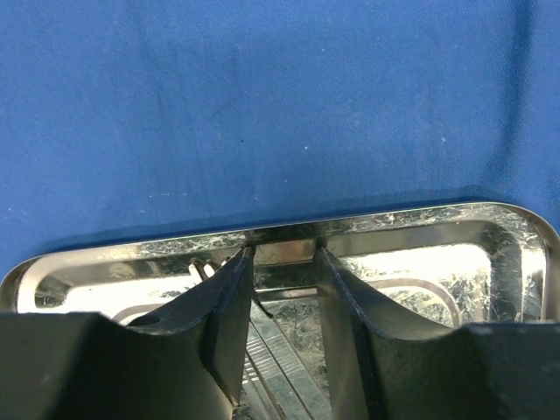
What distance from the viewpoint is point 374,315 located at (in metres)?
0.077

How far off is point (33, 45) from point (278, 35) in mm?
91

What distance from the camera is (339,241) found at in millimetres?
142

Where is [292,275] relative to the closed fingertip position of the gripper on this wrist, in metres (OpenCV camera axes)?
(0.004, 0.008, 0.001)

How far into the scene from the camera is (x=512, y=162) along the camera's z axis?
0.432 feet

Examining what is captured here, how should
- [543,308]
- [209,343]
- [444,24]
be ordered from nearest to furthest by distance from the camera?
[209,343] < [444,24] < [543,308]

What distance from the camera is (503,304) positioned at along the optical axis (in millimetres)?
148

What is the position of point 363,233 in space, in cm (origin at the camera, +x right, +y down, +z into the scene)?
(3.1, 0.7, 14.0)

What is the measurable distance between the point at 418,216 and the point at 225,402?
97 millimetres

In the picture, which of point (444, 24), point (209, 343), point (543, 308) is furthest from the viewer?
point (543, 308)

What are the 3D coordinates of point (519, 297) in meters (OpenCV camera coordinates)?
(0.100, 0.035, 0.146)

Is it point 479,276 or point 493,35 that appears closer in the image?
point 493,35

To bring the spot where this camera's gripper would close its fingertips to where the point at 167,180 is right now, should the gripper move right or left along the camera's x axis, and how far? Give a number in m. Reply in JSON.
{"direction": "left", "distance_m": 0.047}

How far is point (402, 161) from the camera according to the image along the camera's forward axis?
134mm

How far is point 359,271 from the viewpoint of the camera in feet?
0.483

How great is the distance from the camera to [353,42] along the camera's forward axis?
122 mm

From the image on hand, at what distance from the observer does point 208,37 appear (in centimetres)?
12.3

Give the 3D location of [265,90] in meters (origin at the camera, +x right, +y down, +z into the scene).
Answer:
(-0.008, -0.046, 0.128)

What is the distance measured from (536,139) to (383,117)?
0.192ft

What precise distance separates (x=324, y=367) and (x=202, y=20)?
15.6cm

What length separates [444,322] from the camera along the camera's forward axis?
0.501ft

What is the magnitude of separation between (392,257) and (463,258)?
1.19 inches

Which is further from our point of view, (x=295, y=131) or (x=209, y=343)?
(x=295, y=131)

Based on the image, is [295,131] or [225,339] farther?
[295,131]

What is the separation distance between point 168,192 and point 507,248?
0.465ft

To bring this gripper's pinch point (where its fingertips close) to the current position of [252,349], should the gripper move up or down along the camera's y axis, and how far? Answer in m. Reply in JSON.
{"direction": "down", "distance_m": 0.045}

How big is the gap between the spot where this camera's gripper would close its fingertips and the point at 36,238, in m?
0.109
